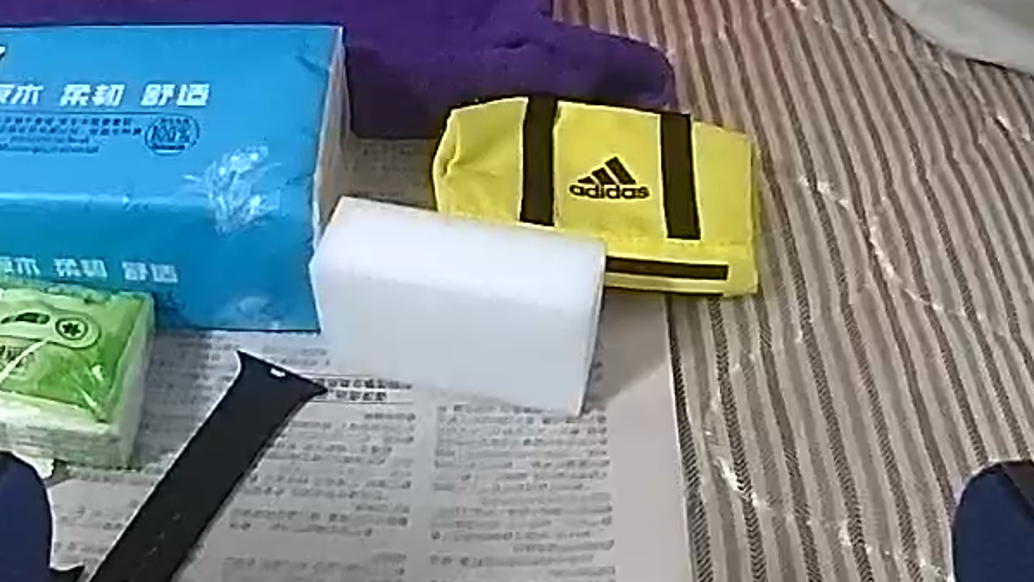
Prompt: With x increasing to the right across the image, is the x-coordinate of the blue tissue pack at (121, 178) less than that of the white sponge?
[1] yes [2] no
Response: 1

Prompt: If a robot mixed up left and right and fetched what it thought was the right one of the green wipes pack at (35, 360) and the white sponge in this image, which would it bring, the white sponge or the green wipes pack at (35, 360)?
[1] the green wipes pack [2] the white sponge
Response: 1

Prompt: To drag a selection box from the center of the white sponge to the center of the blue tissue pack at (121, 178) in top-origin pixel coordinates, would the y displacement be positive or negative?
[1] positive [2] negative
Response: 2

